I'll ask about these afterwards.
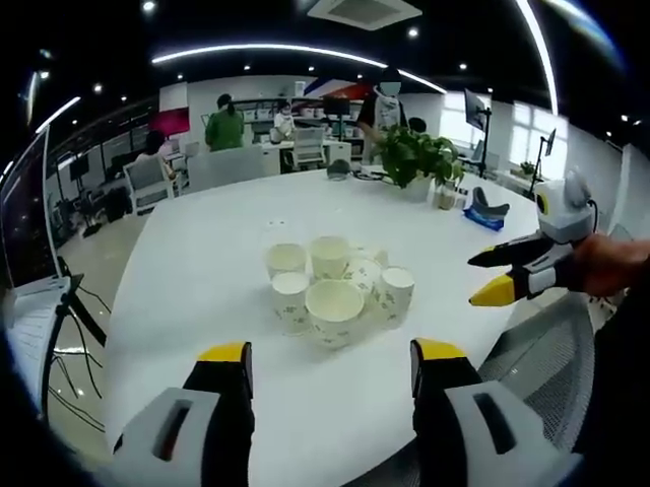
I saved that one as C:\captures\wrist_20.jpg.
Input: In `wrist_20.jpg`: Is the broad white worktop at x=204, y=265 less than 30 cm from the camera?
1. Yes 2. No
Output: 2
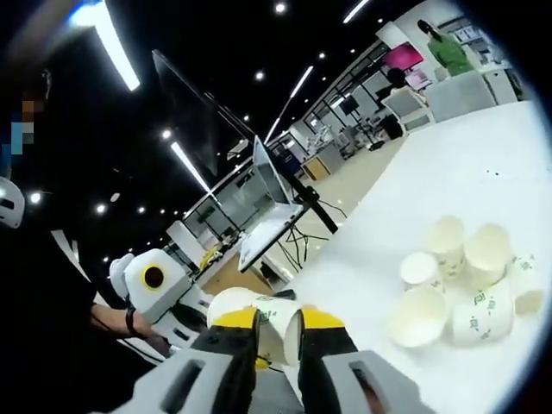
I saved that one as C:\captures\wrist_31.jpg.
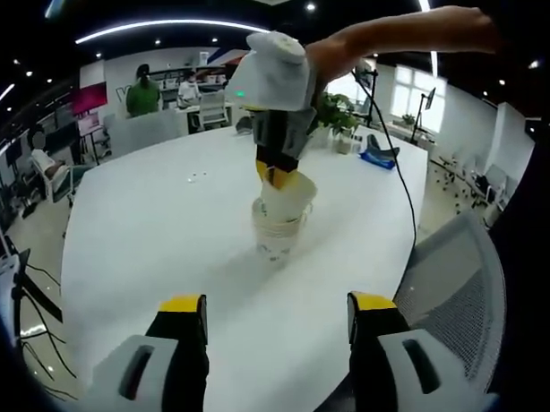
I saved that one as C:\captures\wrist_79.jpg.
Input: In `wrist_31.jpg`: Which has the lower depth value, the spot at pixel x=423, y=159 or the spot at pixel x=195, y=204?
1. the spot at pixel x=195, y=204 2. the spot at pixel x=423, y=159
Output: 2
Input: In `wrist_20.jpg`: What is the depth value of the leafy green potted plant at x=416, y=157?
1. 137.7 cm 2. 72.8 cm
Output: 2
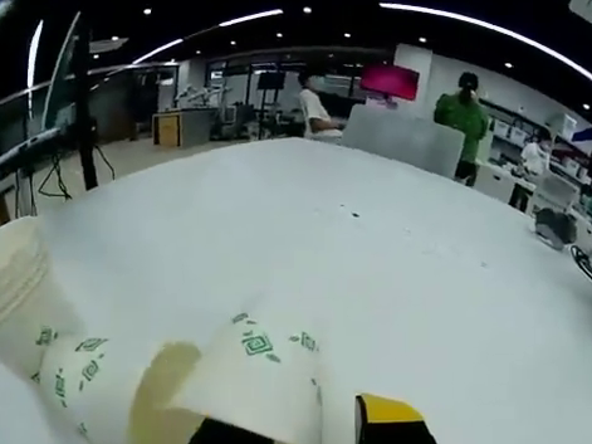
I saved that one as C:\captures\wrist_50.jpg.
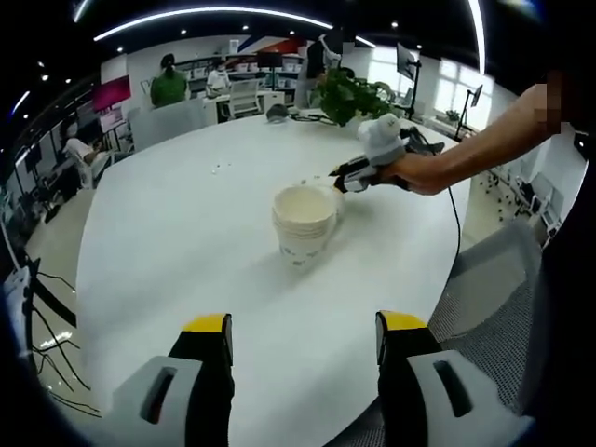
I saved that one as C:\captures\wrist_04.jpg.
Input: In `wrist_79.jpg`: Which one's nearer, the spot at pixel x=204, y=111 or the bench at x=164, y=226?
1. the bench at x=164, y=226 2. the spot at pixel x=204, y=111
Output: 1
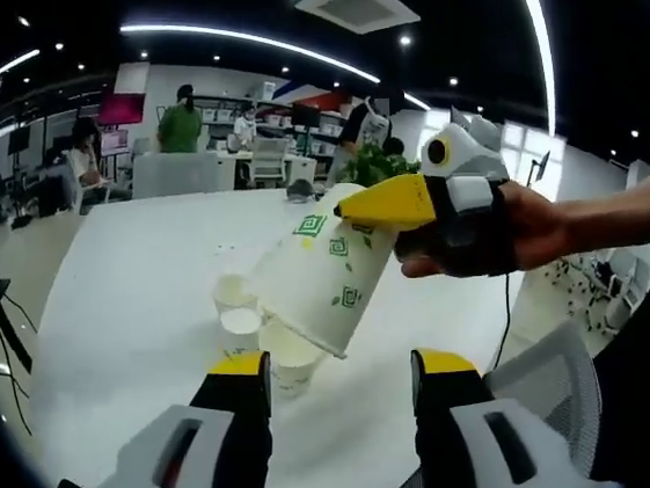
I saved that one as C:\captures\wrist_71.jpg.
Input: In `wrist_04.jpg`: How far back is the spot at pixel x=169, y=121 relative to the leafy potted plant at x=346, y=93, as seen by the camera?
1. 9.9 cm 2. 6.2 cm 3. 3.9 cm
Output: 1
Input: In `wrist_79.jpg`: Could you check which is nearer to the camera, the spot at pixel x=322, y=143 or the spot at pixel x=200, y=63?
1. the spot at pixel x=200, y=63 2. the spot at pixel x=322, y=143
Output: 2
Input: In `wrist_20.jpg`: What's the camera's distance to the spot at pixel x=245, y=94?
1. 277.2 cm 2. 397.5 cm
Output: 2
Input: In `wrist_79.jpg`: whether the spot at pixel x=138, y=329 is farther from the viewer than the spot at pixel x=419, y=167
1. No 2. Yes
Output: 1
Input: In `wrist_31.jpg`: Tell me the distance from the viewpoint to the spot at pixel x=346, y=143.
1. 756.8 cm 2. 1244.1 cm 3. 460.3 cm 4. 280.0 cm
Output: 3
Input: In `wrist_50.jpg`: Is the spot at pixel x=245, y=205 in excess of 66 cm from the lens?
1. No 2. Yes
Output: 1
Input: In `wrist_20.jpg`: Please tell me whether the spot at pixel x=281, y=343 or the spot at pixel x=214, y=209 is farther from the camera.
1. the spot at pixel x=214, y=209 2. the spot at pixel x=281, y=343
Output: 1
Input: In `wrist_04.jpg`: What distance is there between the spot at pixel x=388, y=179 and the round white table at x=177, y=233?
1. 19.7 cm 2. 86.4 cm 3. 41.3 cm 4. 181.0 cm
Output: 3
